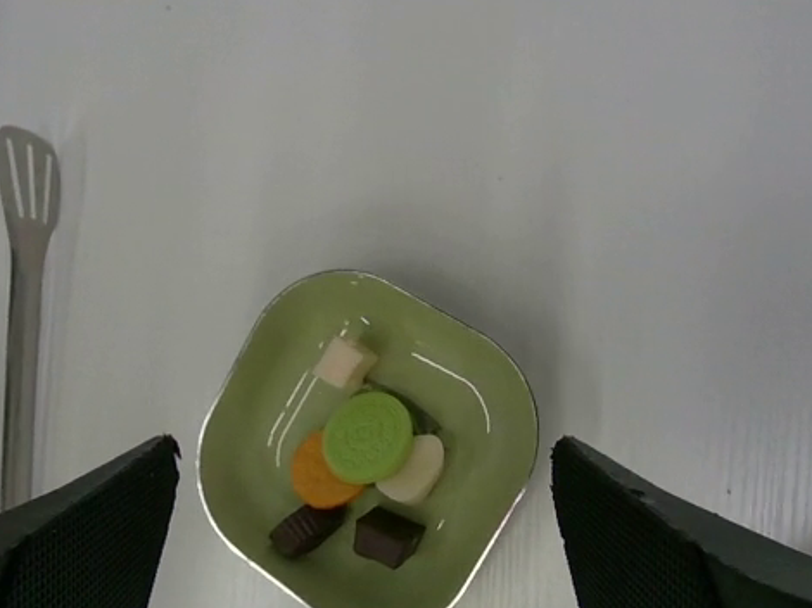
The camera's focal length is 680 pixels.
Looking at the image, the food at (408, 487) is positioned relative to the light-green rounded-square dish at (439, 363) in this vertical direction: down.
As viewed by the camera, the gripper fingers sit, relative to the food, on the left.
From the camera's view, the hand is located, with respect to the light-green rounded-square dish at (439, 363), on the left.
